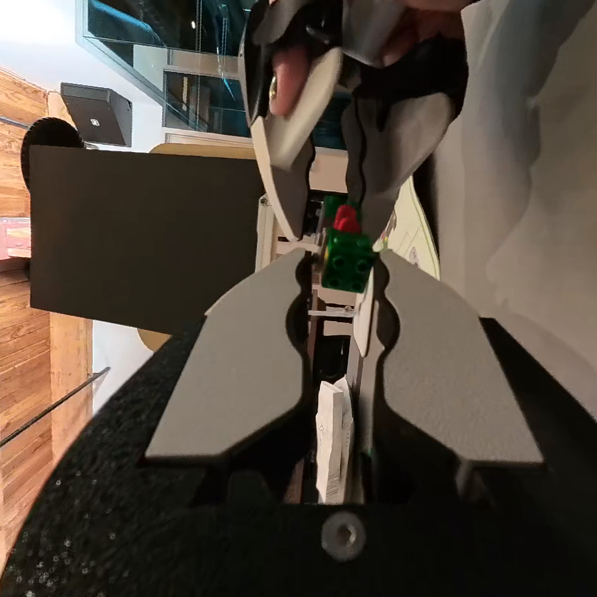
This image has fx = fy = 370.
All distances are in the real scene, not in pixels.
> Say how far point x=11, y=159 is from point x=128, y=433. Round it. Say it as you would aloud.
four hundred thirty-two centimetres
> Which sits further from the lens, point x=128, y=433 or point x=410, y=167?
point x=410, y=167
> What's the z-distance of point x=6, y=103 from the camera? Round it. Say it as you would aloud.
three hundred thirty-one centimetres
> Camera-to-point x=34, y=238 range? Round it. Say it as you would aloud.
seventy-one centimetres
> Compute the depth of point x=487, y=405 in camera coordinates. Round it. Say it as you would aloud.
seven centimetres
> Which object lies further away from the lens, point x=11, y=159 or point x=385, y=338?
point x=11, y=159
> How far is point x=385, y=338 from point x=34, y=238? Round it. Say it as you would aloud.
seventy-nine centimetres
> Estimate the distance that separates point x=6, y=103 and point x=487, y=405. Round it. Say it as you would aloud.
four hundred thirty-eight centimetres
